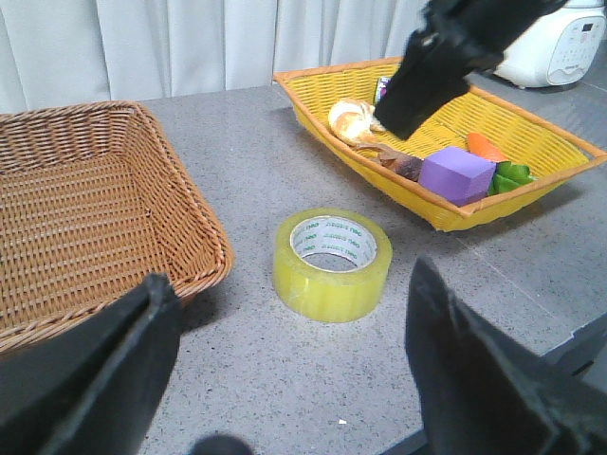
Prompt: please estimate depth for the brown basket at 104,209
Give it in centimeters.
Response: Close to 50.2 centimeters.

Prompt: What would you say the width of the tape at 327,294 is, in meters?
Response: About 0.101 meters, judging by the image.

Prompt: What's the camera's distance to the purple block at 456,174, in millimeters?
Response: Looks like 502 millimeters.

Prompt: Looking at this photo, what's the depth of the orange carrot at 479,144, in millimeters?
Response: 654 millimeters, roughly.

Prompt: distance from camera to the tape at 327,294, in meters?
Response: It's 0.399 meters away.

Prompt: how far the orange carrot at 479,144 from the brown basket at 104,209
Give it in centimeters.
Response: Roughly 49.2 centimeters.

